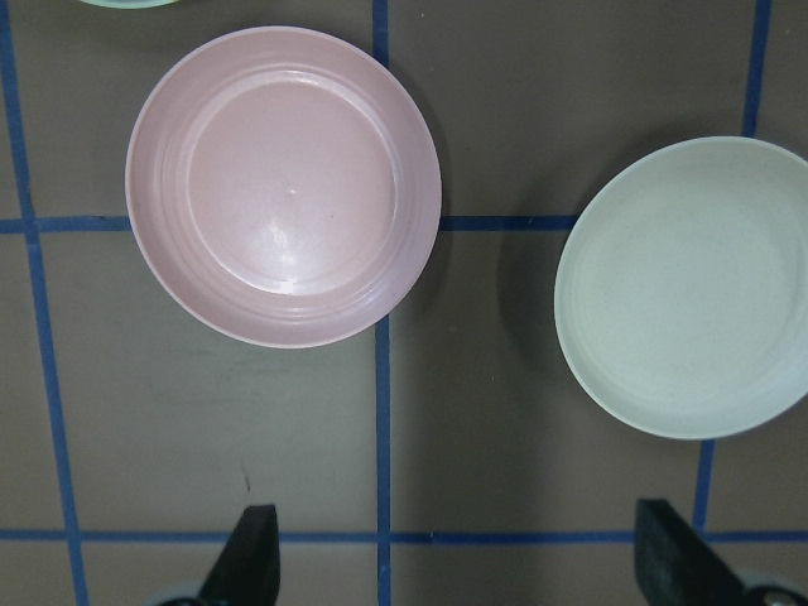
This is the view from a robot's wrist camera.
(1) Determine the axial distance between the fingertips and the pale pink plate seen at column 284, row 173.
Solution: Around 9.7 inches.
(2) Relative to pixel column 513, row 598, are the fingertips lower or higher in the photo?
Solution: Higher.
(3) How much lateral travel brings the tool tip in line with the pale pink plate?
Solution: 3.8 inches to the left.
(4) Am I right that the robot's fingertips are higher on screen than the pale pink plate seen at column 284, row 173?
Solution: No.
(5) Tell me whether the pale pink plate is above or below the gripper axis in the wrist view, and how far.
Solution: 4.7 inches up.
